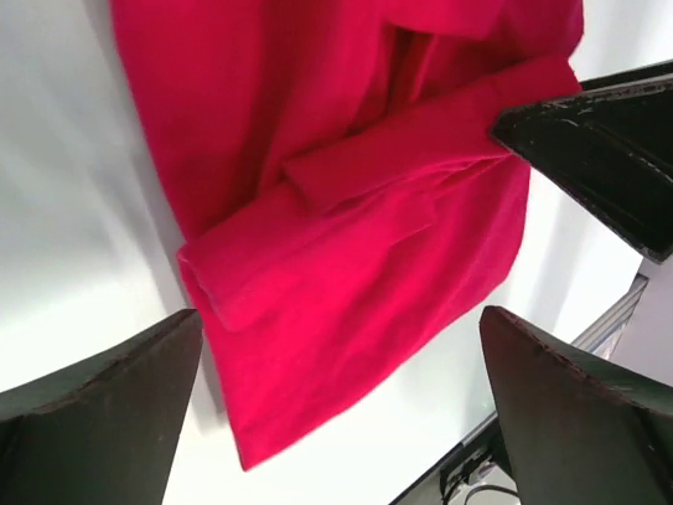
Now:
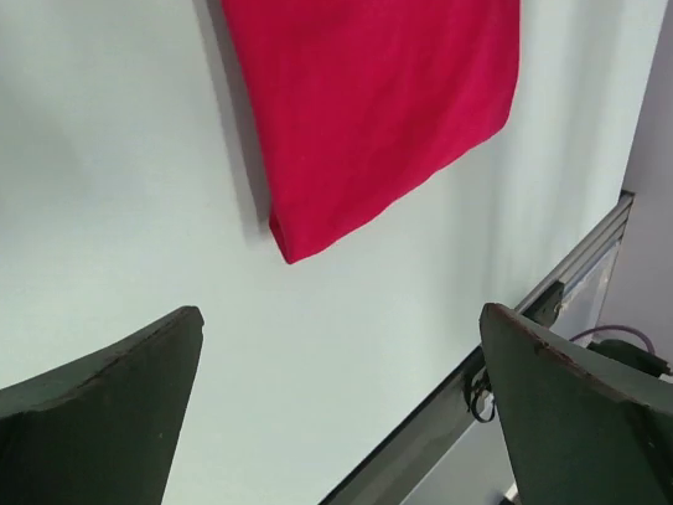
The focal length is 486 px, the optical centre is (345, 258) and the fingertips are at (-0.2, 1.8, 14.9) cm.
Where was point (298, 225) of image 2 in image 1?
[254, 437]
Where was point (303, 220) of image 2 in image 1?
[260, 433]
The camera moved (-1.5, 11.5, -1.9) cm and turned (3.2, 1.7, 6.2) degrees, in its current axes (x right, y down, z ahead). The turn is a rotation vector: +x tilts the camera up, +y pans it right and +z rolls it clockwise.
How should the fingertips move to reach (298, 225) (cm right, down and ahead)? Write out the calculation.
In image 1: (254, 437)
Lens distortion: small
Corrected for the turn = (254, 437) rotated by (-3.2, -1.7, -6.2) degrees = (259, 479)
Shift in y = 479 - 225 = 254 px
Pixels from centre = 479 - 258 = 221 px
Depth = (focal length * move down - pixels from centre * move ahead) / shift = (486 * 11.5 - 221 * (-1.9)) / 254 = (5589 - (-419.9)) / 254 = 6008.9 / 254 = 23.7 cm
Right of the camera = (x - centre x) * depth / focal length = (298 - 345) * 23.7 / 486 = -2.3 cm
Down from the camera = (y - centre y) * depth / focal length = (225 - 258) * 23.7 / 486 = -1.6 cm
Offset = (right, down, depth) - fingertips = (-2.3, -1.6, 23.7) - (-0.2, 1.8, 14.9) = (-2.1, -3.4, 8.8) cm
Would the fingertips close on that exact spot? no
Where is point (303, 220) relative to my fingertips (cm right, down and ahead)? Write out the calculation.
In image 1: (260, 433)
Lens distortion: small
Corrected for the turn = (260, 433) rotated by (-3.2, -1.7, -6.2) degrees = (264, 475)
Shift in y = 475 - 220 = 255 px
Pixels from centre = 475 - 258 = 217 px
Depth = (focal length * move down - pixels from centre * move ahead) / shift = (486 * 11.5 - 217 * (-1.9)) / 255 = (5589 - (-412.3)) / 255 = 6001.3 / 255 = 23.5 cm
Right of the camera = (x - centre x) * depth / focal length = (303 - 345) * 23.5 / 486 = -2.0 cm
Down from the camera = (y - centre y) * depth / focal length = (220 - 258) * 23.5 / 486 = -1.8 cm
Offset = (right, down, depth) - fingertips = (-2.0, -1.8, 23.5) - (-0.2, 1.8, 14.9) = (-1.8, -3.6, 8.6) cm
Would the fingertips close on that exact spot? no
